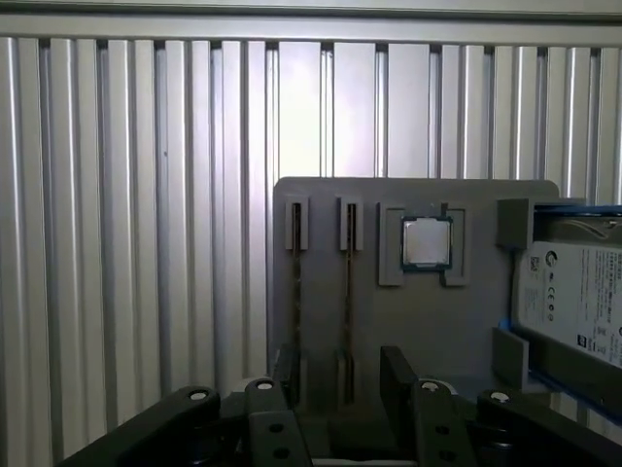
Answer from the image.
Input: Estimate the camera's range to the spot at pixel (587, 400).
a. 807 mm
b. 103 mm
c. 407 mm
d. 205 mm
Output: d
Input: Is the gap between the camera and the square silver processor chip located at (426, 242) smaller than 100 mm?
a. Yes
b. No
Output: b
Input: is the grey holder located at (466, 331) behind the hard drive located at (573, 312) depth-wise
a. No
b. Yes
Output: b
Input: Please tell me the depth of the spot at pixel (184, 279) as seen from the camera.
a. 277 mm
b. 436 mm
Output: a
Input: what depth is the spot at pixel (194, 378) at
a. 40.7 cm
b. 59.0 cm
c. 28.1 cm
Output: c
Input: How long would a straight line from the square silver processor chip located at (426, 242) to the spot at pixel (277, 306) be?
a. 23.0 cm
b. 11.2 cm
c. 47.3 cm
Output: b
